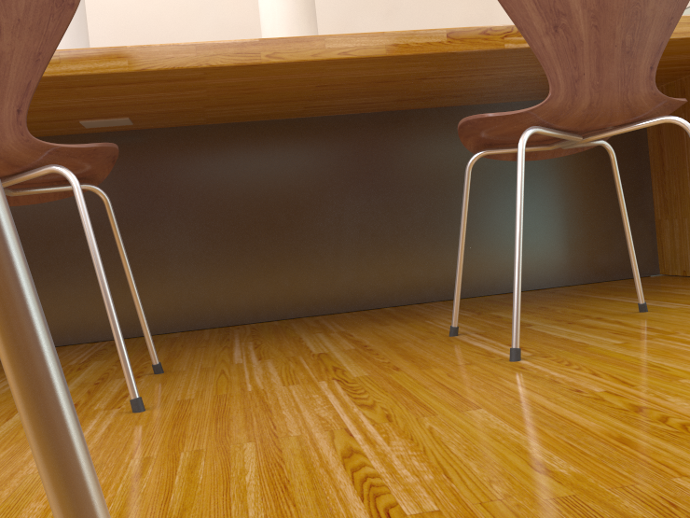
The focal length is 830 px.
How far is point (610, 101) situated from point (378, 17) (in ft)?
22.9

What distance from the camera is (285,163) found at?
2319 mm

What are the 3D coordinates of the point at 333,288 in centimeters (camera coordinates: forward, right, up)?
(234, -3, -8)

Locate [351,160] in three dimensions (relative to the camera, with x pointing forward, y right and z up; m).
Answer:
(2.34, 0.02, 0.28)

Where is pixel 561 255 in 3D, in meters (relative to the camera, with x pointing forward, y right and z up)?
(2.44, 0.65, 0.01)

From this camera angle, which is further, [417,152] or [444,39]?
[417,152]

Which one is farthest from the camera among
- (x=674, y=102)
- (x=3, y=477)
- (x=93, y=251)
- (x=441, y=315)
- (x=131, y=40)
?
(x=131, y=40)

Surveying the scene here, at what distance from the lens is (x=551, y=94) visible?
4.27ft

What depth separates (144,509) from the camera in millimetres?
727

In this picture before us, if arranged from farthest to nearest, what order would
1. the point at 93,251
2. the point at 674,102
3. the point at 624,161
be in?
the point at 624,161 → the point at 674,102 → the point at 93,251

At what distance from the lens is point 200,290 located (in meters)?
2.29

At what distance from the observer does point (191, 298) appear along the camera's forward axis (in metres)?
2.29

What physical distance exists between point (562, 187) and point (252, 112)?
944mm

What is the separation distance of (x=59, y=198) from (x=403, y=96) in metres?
0.96

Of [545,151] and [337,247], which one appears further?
[337,247]

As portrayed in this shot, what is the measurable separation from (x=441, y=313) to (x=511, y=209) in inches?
20.0

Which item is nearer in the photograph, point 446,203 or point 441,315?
point 441,315

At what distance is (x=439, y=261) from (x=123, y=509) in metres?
1.73

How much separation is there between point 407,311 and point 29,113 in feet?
3.41

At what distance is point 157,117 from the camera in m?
2.09

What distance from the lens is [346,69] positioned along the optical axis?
171 centimetres

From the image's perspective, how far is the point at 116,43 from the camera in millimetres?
7646

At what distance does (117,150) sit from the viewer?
1369mm
